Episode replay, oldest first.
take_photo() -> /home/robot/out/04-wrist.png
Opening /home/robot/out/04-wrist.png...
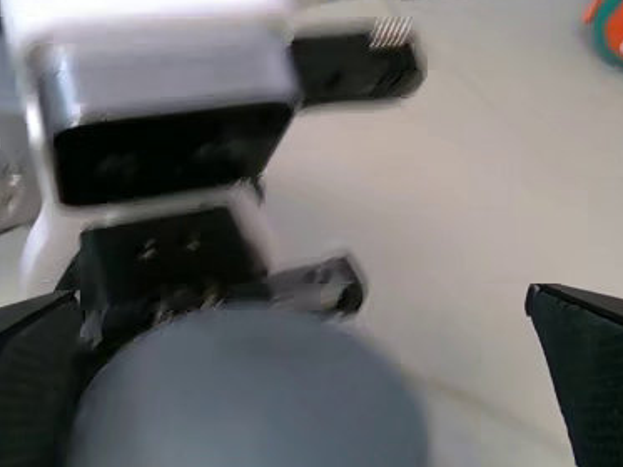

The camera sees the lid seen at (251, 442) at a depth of 7.8cm.
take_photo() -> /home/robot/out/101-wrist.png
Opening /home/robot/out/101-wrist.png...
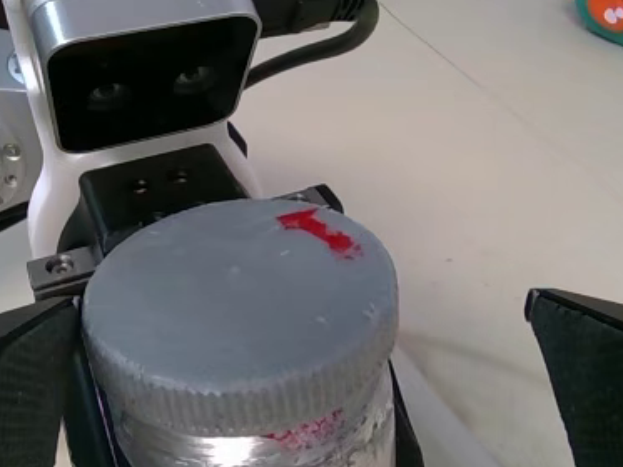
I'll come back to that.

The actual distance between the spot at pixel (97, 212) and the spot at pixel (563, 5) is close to 62.0cm.
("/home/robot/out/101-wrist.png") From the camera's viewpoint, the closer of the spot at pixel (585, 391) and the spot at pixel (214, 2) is the spot at pixel (585, 391).
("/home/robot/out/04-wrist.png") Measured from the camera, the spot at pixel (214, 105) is 10.1cm away.
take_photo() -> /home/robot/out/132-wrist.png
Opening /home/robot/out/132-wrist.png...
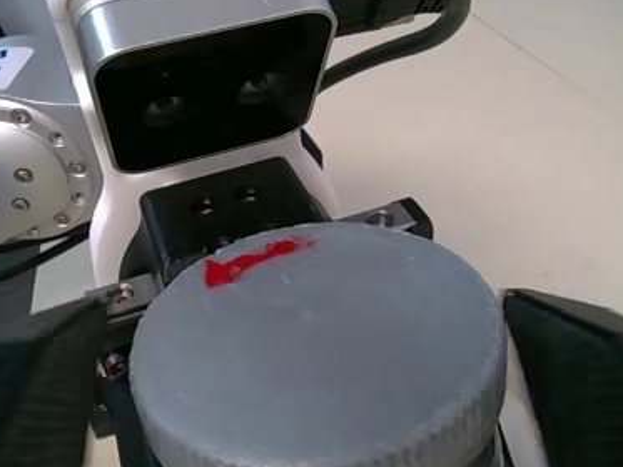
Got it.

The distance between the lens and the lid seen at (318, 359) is 8.1cm.
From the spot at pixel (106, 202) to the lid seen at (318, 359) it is 9.4cm.
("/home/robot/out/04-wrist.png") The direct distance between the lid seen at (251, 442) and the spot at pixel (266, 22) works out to 6.5cm.
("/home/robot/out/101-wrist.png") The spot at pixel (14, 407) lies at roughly 7.1cm from the camera.
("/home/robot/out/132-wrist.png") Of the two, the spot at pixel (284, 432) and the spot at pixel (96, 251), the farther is the spot at pixel (96, 251).
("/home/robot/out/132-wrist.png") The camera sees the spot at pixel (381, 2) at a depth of 13.2cm.
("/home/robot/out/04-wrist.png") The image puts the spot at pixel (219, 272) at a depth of 13.5cm.
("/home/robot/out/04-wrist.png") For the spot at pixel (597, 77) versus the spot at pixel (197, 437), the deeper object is the spot at pixel (597, 77).
